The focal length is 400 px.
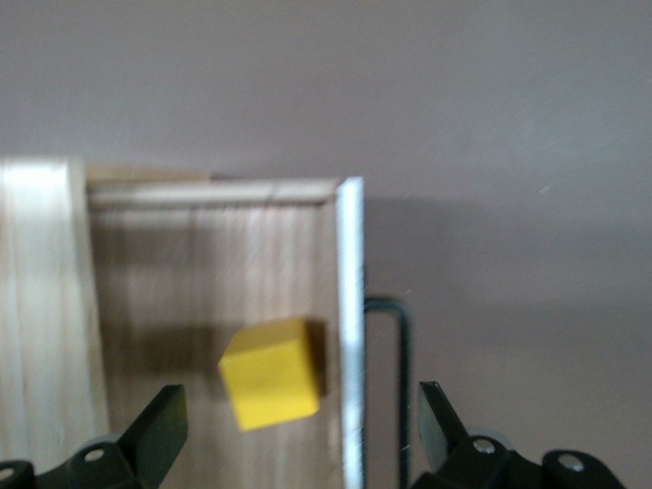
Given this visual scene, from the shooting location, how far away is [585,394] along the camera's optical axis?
404 millimetres

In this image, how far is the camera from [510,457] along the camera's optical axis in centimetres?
10.1

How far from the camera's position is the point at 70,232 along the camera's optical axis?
19.2 cm

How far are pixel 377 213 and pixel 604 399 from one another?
30.5cm

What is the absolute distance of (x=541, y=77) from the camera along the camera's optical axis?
36.1 cm

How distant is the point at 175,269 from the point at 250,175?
0.484 ft

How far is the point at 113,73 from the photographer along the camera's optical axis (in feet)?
1.252

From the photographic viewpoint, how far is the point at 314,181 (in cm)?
38.7

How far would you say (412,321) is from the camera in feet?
1.323

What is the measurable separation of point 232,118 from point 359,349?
0.887ft

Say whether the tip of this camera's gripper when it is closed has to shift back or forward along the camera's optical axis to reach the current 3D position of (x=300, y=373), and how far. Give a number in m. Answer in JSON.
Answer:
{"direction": "forward", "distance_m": 0.056}

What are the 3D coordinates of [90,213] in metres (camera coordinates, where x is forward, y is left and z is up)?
(0.266, 0.162, 0.022)

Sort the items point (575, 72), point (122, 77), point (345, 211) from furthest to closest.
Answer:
point (122, 77), point (575, 72), point (345, 211)

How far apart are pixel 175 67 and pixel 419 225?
28.2 cm

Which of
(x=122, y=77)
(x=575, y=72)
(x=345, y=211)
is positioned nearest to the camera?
(x=345, y=211)

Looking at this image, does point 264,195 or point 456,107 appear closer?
point 264,195

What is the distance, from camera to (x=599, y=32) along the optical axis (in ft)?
1.155

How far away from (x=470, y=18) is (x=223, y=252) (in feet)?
1.000

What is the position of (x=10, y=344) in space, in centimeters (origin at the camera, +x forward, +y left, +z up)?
(20.2, 16.4, -5.1)

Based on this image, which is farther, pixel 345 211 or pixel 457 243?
pixel 457 243

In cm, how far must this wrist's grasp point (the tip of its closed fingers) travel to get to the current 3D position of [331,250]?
8.7

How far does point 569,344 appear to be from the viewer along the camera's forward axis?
39.7cm

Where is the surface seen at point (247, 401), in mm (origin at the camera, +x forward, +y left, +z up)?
(224, 46, -89)

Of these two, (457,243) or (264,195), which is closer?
(264,195)

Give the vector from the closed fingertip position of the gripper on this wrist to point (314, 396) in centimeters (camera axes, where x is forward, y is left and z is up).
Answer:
(6.0, -0.3, -2.6)

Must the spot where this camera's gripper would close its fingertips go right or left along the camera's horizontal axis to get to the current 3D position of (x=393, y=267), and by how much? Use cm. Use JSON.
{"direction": "right", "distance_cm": 7.6}

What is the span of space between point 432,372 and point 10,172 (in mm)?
382
